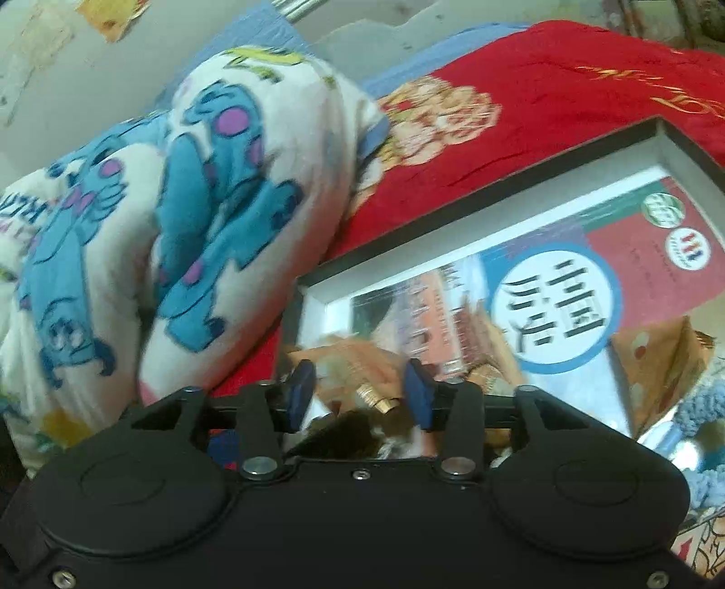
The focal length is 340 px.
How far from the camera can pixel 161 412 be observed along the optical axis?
74mm

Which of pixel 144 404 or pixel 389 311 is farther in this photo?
pixel 144 404

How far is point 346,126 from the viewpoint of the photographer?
14.71 inches

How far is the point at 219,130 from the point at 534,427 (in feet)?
1.007

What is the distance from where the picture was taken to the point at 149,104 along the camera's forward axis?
2.602 feet

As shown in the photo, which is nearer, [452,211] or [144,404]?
[452,211]

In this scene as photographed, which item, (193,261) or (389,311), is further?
(193,261)

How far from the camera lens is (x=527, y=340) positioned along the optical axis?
6.53 inches

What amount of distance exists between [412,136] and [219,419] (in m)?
0.394

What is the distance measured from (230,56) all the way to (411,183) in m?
0.264

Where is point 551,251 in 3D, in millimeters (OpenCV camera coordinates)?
(116, -21, 183)

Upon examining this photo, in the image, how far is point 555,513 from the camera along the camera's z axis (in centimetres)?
3.8

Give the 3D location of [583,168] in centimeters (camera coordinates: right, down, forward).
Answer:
(14.5, -7.7, 17.7)

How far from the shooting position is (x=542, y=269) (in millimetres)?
182

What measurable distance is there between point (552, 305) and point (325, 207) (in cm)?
22.2

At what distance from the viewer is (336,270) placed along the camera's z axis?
266 mm

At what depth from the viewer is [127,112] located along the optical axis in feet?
2.575

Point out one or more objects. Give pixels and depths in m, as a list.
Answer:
- red bedspread (544, 100): 0.275 m
- plush cartoon blanket (181, 218): 0.275 m
- glossy textbook (558, 290): 0.168 m
